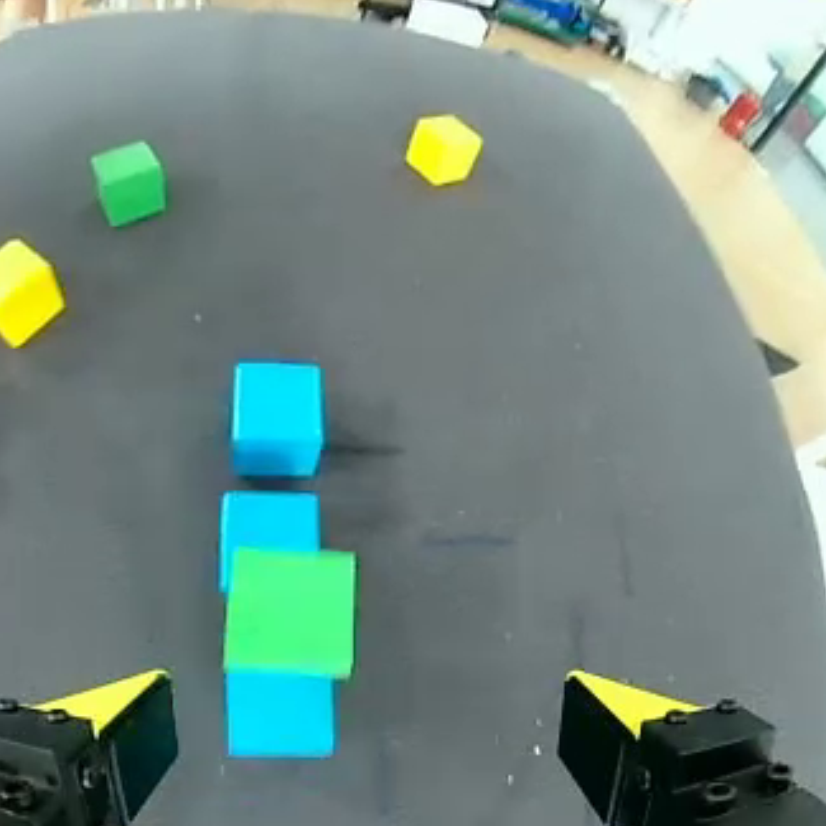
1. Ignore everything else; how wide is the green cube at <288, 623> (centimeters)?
The estimated width of the green cube at <288, 623> is 3.0 centimetres.
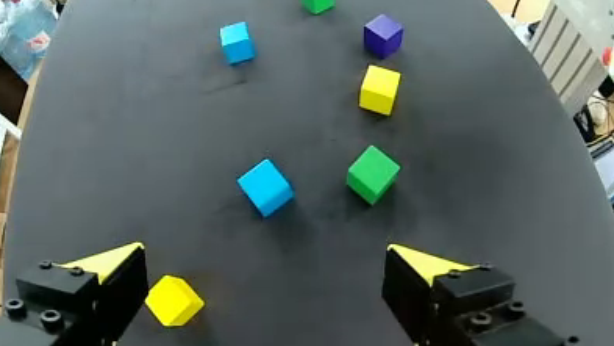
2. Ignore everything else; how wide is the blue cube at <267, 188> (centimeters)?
The estimated width of the blue cube at <267, 188> is 3.1 centimetres.
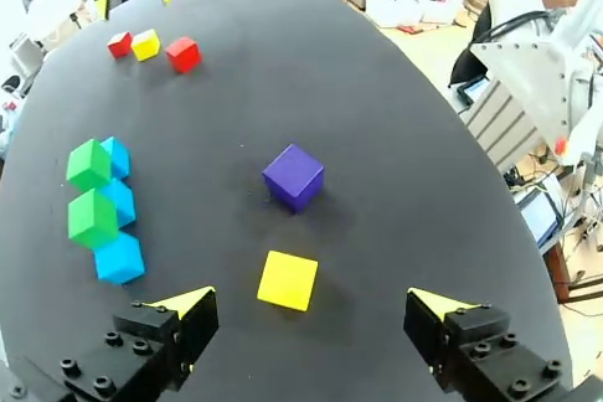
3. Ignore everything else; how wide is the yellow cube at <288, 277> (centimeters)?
The estimated width of the yellow cube at <288, 277> is 3.0 centimetres.
